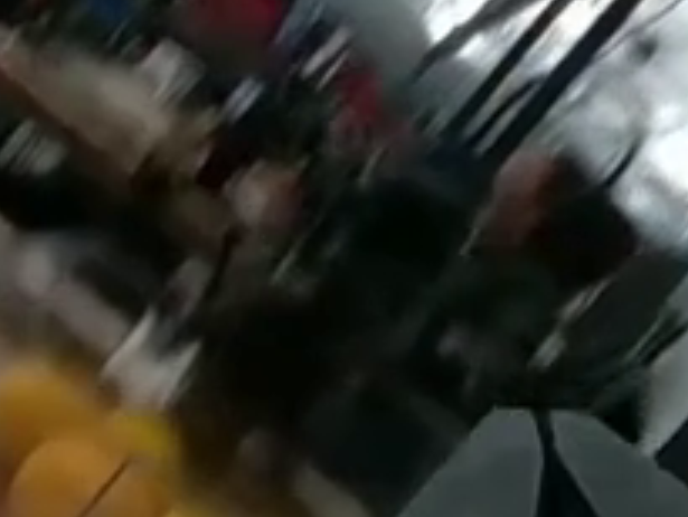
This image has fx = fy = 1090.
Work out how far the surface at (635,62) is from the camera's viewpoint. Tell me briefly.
The distance from the camera to the surface at (635,62) is 5.21m.
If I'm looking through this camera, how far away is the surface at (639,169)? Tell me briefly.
The estimated depth of the surface at (639,169) from the camera is 5.29m.
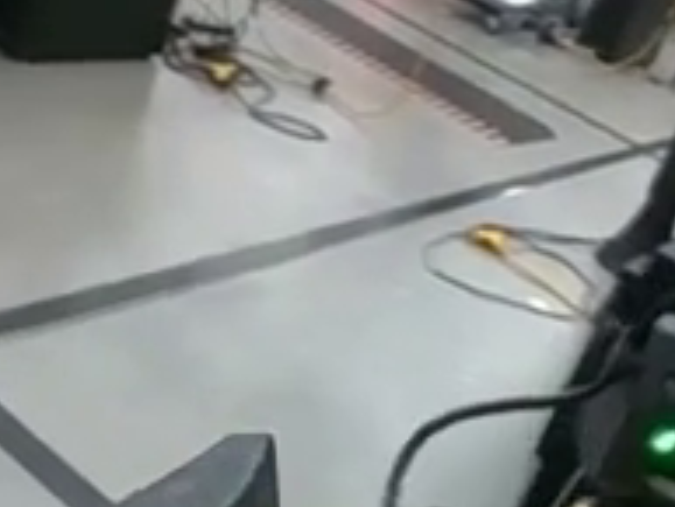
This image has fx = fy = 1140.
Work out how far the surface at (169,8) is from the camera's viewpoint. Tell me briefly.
The distance from the camera to the surface at (169,8) is 3.76m.
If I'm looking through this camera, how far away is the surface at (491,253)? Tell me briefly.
The estimated depth of the surface at (491,253) from the camera is 3.37m.
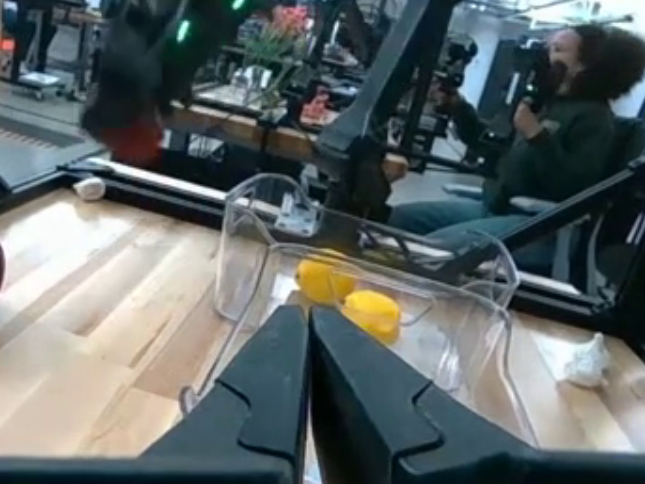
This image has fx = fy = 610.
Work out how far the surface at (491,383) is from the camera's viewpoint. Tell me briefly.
The distance from the camera to the surface at (491,383) is 0.57m.
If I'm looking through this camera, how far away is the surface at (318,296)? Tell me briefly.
The estimated depth of the surface at (318,296) from the camera is 0.62m.
